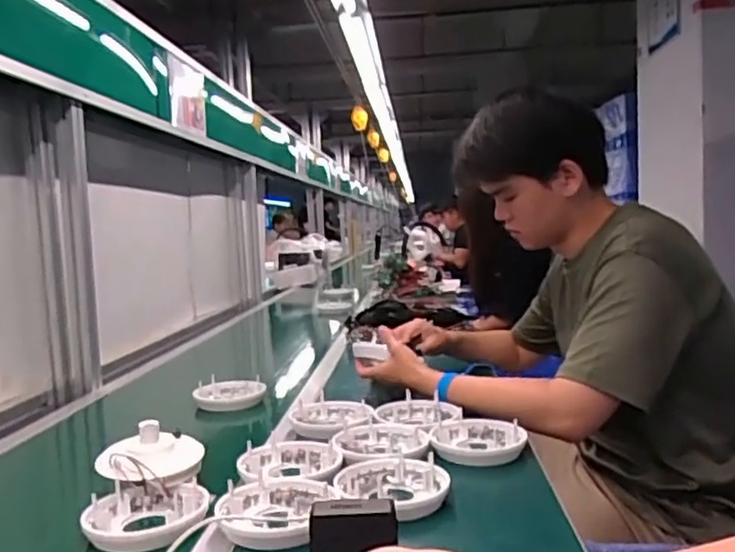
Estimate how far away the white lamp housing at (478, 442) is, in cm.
93.0
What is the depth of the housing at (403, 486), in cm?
78.0
